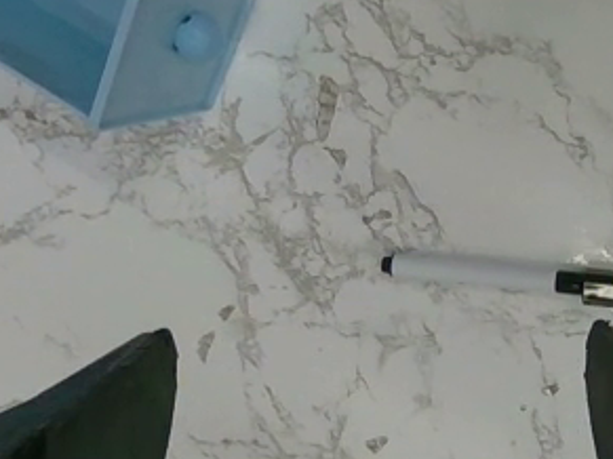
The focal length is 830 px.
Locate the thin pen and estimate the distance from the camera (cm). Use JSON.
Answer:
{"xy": [515, 274], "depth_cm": 31.8}

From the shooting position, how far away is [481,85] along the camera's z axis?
31.6 centimetres

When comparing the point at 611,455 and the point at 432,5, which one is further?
the point at 432,5

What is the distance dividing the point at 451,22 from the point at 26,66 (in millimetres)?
163

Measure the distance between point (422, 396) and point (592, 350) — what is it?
0.22 metres

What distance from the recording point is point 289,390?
0.38 meters

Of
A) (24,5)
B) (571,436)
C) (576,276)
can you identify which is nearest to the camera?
(576,276)

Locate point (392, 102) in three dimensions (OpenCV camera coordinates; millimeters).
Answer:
(35, -51, 332)

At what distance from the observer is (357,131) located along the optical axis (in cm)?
34.1

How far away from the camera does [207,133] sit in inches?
14.59

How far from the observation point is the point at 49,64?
335mm

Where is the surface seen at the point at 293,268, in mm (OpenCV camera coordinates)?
(-5, 17, 365)

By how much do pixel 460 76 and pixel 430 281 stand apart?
0.08m

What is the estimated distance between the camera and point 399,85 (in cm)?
33.0

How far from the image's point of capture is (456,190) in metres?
0.33

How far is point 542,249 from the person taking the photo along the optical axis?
1.042 ft

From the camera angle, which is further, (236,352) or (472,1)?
(236,352)

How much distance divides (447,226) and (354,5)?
0.316 feet
